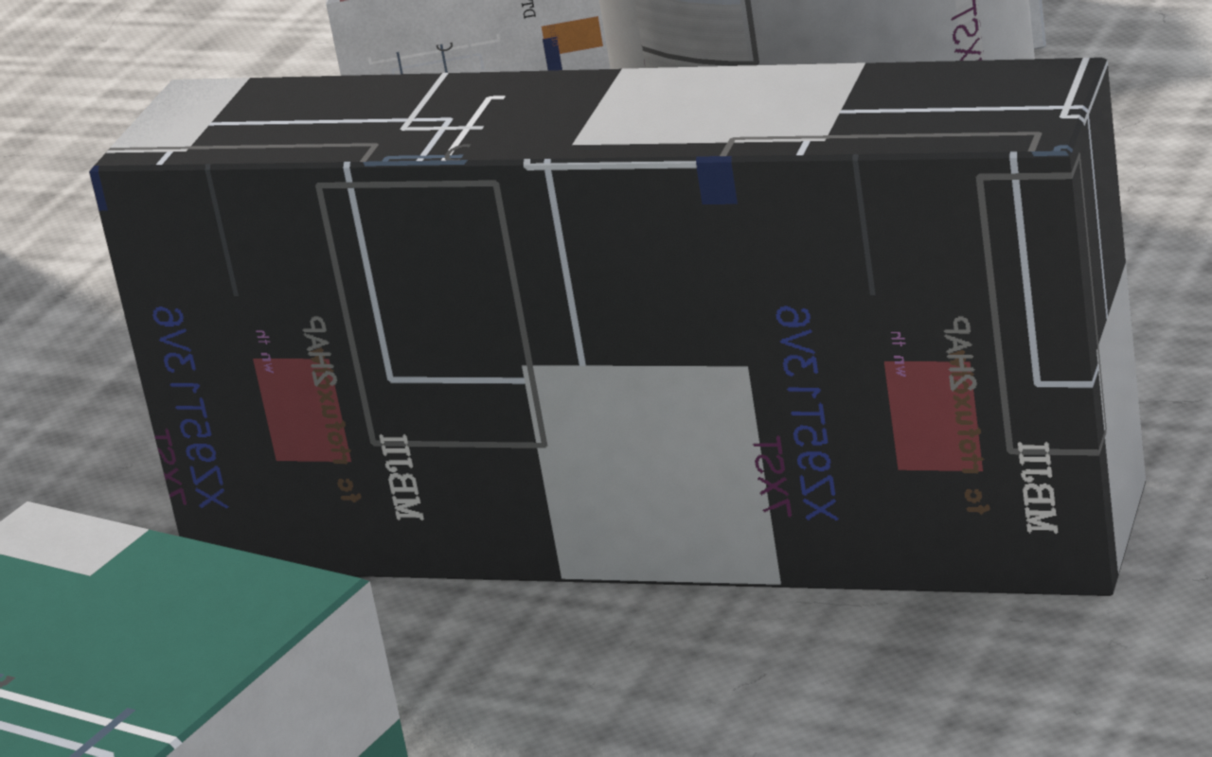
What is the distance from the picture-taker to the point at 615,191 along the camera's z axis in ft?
1.970

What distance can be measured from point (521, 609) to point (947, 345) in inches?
3.92

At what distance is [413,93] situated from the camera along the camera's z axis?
2.090 feet

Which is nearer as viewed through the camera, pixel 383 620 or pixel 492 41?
pixel 383 620

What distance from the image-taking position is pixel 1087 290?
1.929 feet

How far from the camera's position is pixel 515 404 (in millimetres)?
629

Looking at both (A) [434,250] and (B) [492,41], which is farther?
(B) [492,41]

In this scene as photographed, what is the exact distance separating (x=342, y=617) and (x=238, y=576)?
20 millimetres

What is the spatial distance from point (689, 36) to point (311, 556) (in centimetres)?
12.7

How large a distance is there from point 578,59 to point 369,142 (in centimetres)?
20.5

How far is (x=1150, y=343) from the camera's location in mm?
693

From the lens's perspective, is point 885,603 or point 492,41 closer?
point 885,603

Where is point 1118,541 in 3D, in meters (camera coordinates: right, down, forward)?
(0.092, 0.029, 0.618)

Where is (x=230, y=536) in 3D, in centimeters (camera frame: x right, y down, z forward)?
(-7.2, 3.0, 66.3)

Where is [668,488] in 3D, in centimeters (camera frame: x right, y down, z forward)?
(1.1, 2.0, 62.9)

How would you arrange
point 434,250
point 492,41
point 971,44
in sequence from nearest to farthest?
point 434,250 → point 971,44 → point 492,41

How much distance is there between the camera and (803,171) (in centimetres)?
58.8

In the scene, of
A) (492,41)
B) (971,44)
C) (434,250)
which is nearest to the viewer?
(434,250)

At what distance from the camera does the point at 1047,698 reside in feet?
1.934

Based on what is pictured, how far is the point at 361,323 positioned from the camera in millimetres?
630

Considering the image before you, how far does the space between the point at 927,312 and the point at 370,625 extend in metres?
0.129

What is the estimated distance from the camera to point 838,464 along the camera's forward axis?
2.020ft
